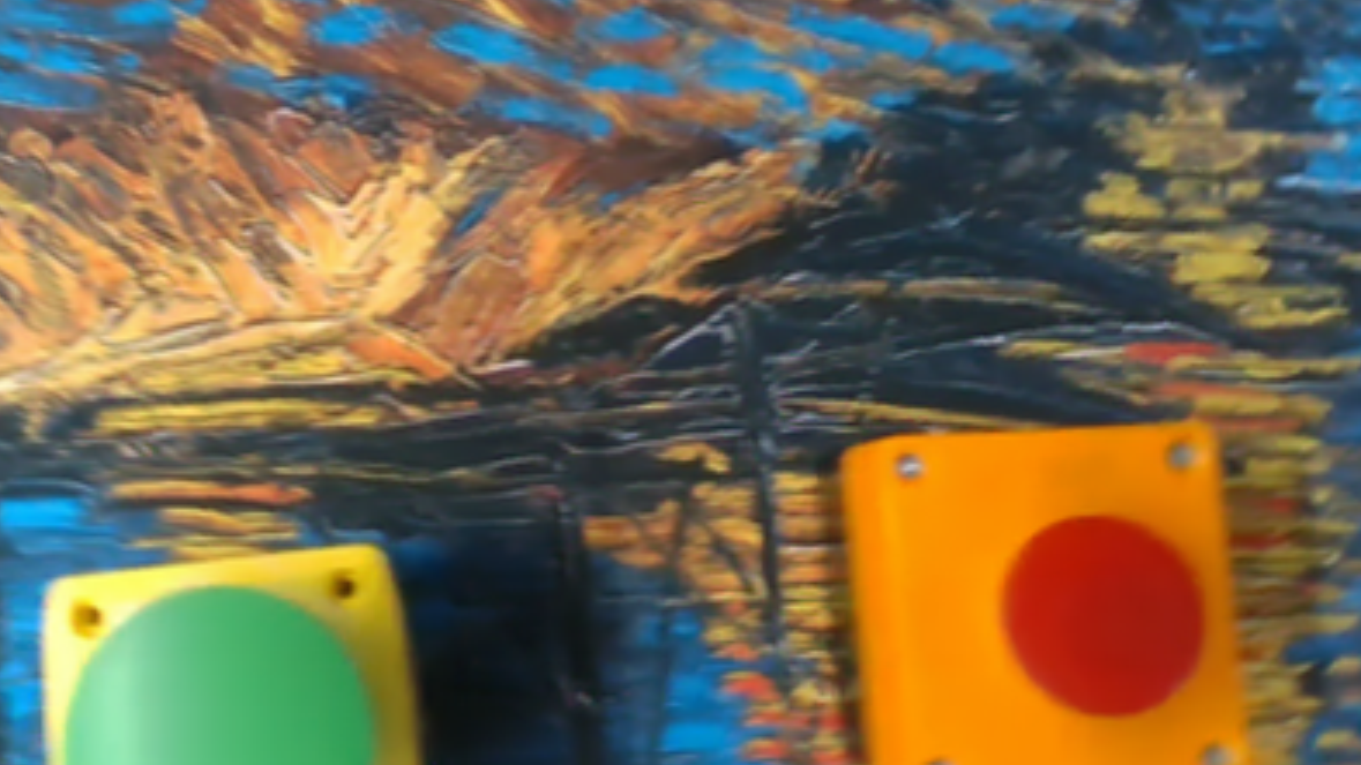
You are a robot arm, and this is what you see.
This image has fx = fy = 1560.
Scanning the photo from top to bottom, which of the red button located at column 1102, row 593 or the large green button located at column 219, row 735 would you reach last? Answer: The large green button
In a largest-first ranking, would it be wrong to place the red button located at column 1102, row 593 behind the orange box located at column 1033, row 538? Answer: No
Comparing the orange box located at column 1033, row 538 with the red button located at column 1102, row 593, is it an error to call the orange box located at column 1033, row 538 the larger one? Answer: No
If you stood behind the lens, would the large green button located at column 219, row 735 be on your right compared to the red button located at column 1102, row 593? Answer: No
